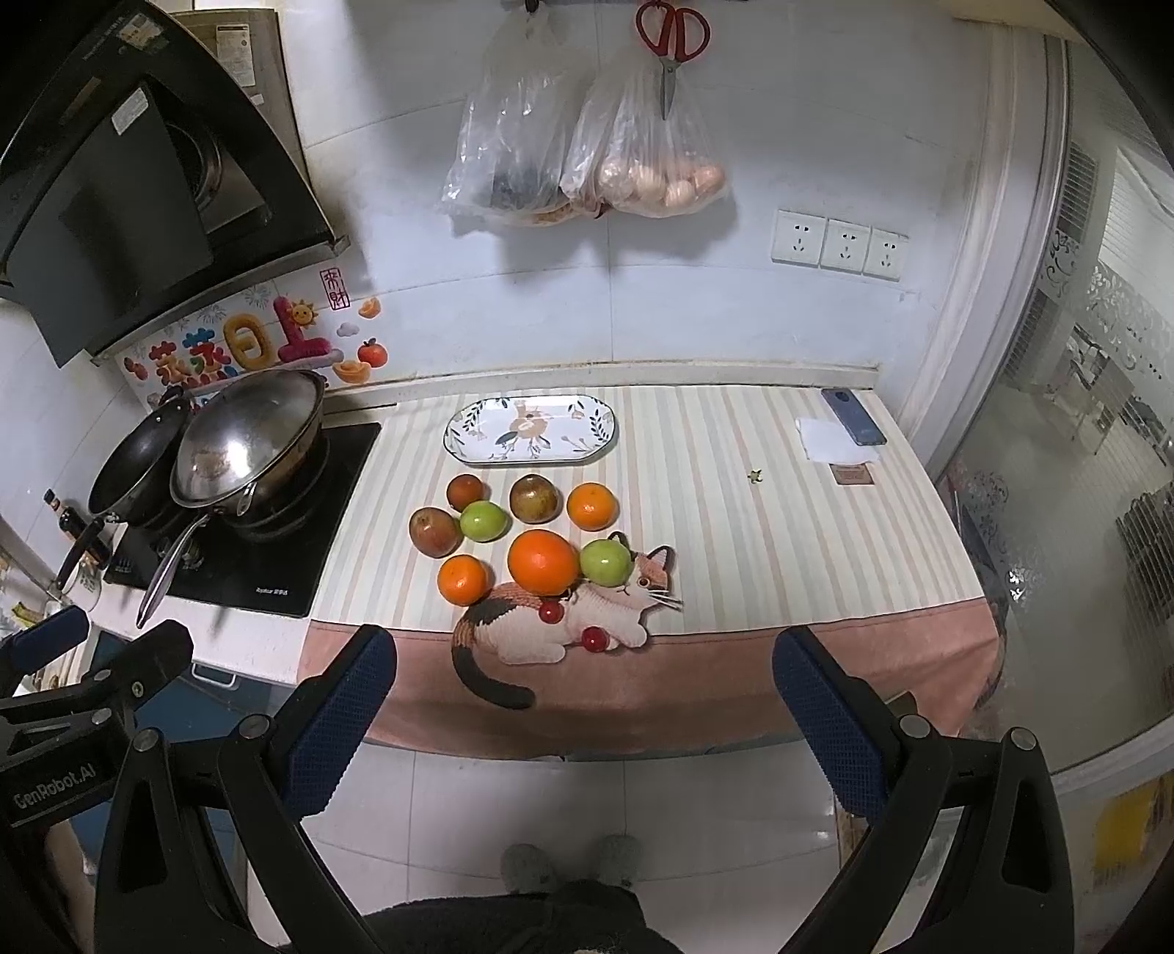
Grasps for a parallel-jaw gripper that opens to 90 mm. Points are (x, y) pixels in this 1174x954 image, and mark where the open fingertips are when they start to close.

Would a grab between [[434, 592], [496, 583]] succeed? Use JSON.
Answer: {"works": true}

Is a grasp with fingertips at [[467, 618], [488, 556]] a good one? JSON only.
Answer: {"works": true}

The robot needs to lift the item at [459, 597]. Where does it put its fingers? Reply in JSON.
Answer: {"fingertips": [[436, 600], [492, 569]]}

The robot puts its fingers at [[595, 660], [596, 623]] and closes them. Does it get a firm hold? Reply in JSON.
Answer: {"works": true}

